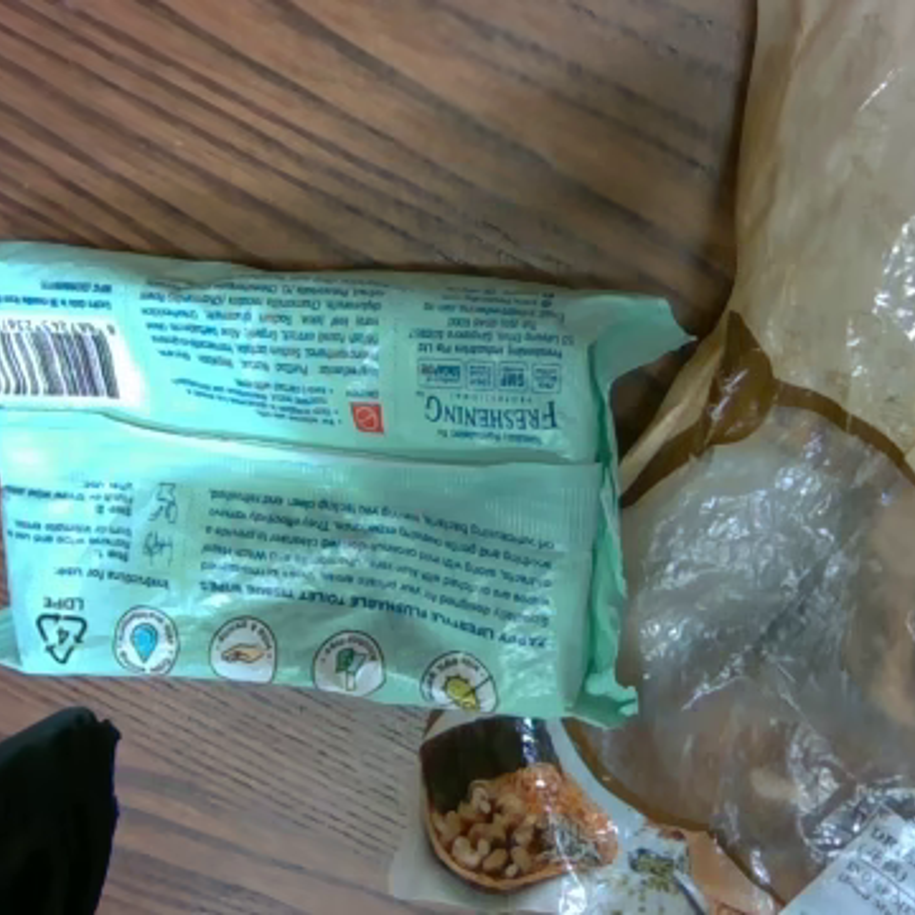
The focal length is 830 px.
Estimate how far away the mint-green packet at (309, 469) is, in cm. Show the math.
Actual span ≈ 6.8 cm
Endpoints: (290, 685), (327, 275)
Span in the image = √((327 - 290)² + (685 - 275)²) = 412 px
Depth = focal length × actual span / span in the image = 830 × 6.8 / 412 = 13.7 cm
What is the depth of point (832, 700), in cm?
13.3
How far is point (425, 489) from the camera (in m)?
0.13
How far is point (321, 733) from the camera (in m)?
0.18
